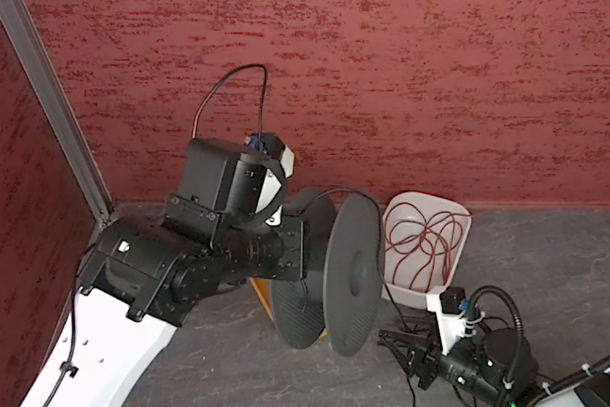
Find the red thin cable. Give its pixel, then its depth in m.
(434, 233), 1.178 m
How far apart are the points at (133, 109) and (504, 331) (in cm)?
79.2
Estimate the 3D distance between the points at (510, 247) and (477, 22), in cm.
44.2
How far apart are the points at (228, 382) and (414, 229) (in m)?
0.472
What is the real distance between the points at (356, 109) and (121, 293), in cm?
74.4
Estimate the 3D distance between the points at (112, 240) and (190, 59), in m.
0.662
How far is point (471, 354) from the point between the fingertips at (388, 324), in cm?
13.8
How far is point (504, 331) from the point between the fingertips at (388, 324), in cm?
19.4
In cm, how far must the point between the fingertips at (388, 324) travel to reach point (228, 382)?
30.3
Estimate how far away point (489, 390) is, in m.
0.792
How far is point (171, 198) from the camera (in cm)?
48.2
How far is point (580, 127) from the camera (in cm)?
110.9
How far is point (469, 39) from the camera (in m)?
0.966
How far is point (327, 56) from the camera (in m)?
0.991
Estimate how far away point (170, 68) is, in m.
1.019
